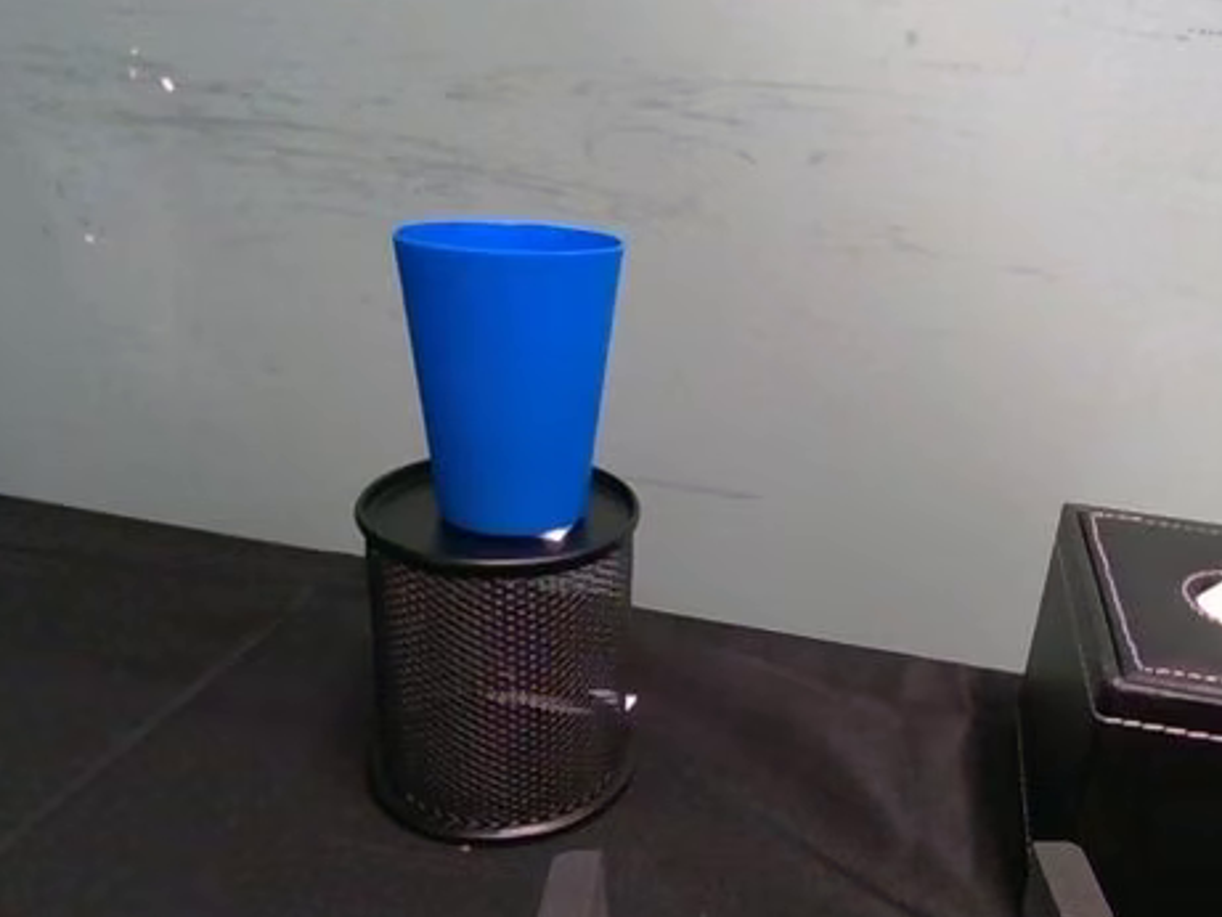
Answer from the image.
Can I get the width of the blue cup? Tell me briefly.
To grasp the blue cup, the gripper must open about 5.0 cm.
how long is the blue cup actually, not in the image
Tell me briefly.
The physical length of the blue cup comes to roughly 9.3 cm.
What's the distance from my viewpoint to the blue cup? Tell me briefly.
From where the picture was taken, the blue cup is about 26.4 cm away.
